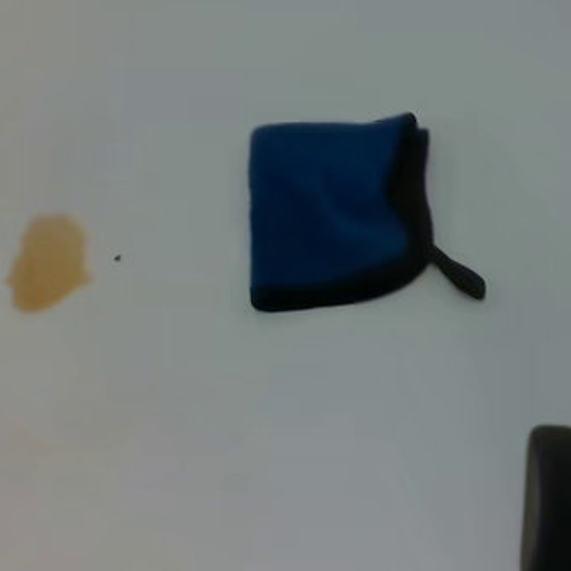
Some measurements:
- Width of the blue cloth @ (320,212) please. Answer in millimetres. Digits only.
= 80
